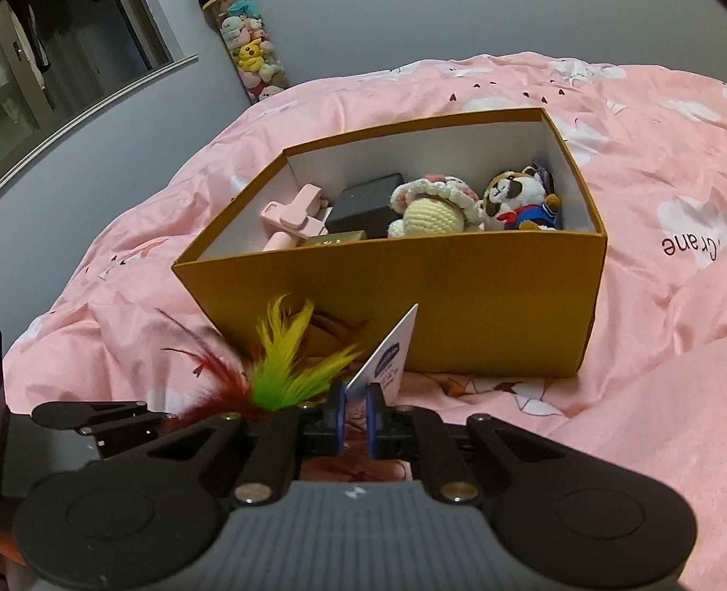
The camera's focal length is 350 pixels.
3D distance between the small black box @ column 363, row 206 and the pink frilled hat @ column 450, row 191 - 9.9 cm
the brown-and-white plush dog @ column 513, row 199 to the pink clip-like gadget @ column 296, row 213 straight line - 21.5 cm
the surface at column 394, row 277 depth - 19.1 cm
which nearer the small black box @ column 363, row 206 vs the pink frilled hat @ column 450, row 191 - the pink frilled hat
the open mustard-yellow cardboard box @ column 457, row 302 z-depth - 18.9 cm
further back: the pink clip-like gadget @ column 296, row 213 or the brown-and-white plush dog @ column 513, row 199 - the pink clip-like gadget
